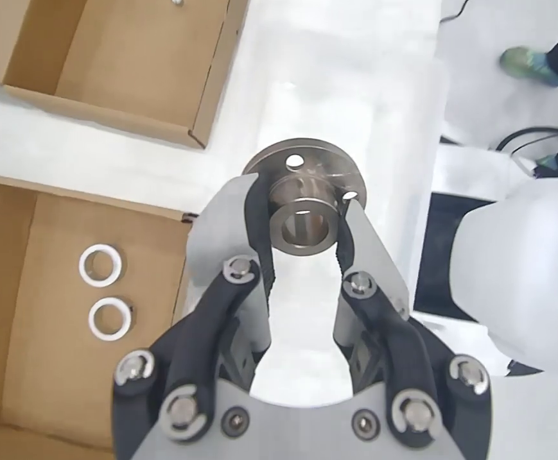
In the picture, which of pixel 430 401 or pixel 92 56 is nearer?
pixel 430 401

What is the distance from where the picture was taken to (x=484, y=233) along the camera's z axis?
378 mm

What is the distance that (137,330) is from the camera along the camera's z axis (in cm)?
37.9

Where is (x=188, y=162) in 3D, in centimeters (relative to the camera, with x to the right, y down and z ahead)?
(-11.1, -8.3, 37.9)

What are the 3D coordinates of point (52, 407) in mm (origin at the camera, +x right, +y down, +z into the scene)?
(-274, 215, 382)

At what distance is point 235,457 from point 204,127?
340mm

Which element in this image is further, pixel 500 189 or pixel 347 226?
pixel 500 189

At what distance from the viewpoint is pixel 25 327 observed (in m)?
0.384

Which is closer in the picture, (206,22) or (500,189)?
(206,22)

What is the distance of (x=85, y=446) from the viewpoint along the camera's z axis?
37.2 cm

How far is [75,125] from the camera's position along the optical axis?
380 millimetres

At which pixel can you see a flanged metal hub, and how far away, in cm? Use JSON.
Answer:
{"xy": [320, 165], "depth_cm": 12.1}

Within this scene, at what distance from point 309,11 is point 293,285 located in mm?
353

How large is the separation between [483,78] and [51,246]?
138.6 centimetres

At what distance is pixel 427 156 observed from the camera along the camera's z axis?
0.292 m

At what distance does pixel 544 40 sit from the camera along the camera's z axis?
3.459 ft

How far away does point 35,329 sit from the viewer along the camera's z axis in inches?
15.09

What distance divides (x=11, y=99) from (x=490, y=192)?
3.149ft
